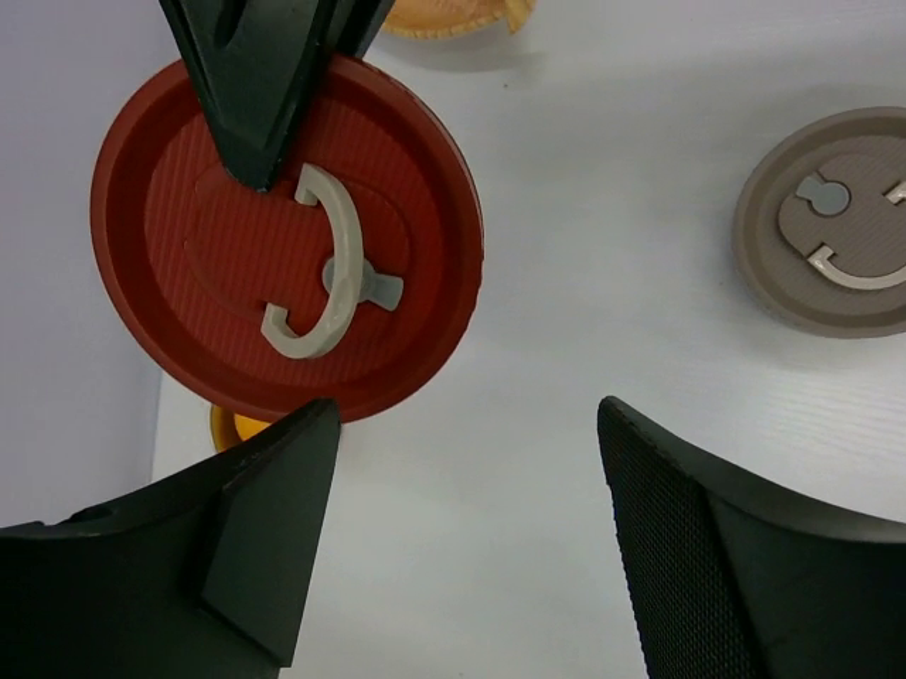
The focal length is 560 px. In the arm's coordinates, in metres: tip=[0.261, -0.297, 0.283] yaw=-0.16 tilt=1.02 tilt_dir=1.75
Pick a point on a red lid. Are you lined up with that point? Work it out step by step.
Red lid: at (193, 248)
Going straight down, the gripper lands at: (652, 390)
Gap right in the image ≈ -0.074 m
Gap up in the image ≈ 0.048 m
Image right, in the arm's axes = (cos(yaw), sin(yaw)) = (cos(-0.16), sin(-0.16)) = (0.987, -0.159)
Image up, in the arm's axes = (-sin(yaw), cos(yaw)) = (0.159, 0.987)
Move = gap right * image right + gap up * image up = -0.074 * (0.987, -0.159) + 0.048 * (0.159, 0.987) = (-0.065, 0.059) m
Target = tip + move = (0.261, -0.297) + (-0.065, 0.059) = (0.196, -0.238) m
Distance to move = sqrt((-0.065)^2 + 0.059^2) = 0.088 m
Lined up (within 0.02 m)? 0.088 >= 0.02, so no
